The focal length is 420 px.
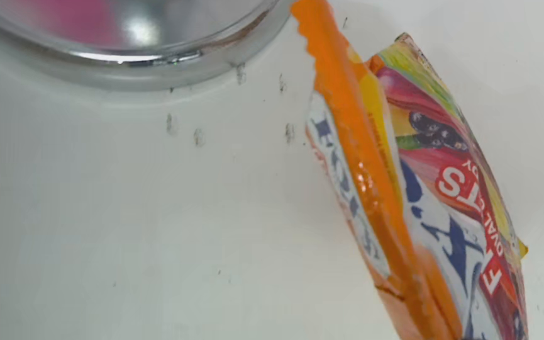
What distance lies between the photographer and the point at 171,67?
0.222 m

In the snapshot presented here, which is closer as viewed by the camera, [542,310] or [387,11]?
[542,310]

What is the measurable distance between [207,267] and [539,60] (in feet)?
0.796

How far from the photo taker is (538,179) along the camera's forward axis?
23.8 centimetres

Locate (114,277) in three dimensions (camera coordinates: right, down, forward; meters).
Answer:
(-0.061, 0.041, 0.223)

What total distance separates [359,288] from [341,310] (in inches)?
0.49

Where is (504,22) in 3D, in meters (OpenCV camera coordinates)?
(0.161, -0.097, 0.261)

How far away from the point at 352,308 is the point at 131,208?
0.363 feet

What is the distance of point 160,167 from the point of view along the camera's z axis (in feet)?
0.763

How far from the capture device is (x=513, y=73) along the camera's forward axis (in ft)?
0.832

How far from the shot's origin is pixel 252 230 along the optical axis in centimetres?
22.7

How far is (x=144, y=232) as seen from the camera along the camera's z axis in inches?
8.92

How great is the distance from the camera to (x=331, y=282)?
0.730ft

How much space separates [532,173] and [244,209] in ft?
0.574

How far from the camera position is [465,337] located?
0.250 feet

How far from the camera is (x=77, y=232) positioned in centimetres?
22.7

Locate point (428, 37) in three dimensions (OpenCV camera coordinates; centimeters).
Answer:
(9.9, -8.0, 25.5)

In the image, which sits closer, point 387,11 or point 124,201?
point 124,201

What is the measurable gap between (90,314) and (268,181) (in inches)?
3.31

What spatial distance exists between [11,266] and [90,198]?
0.109 ft
